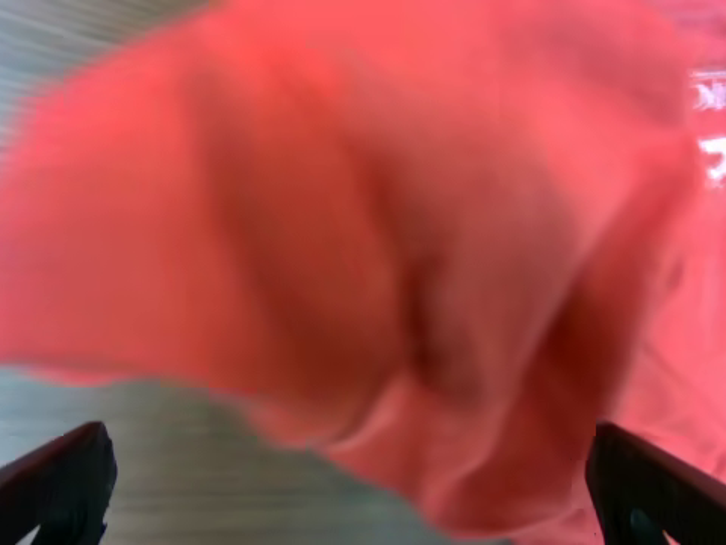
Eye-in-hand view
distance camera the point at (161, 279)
roughly 12.5 centimeters
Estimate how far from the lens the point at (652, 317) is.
roughly 17.7 centimeters
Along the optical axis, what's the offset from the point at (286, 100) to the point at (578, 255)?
roughly 3.4 centimeters
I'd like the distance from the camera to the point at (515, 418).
roughly 16.6 centimeters
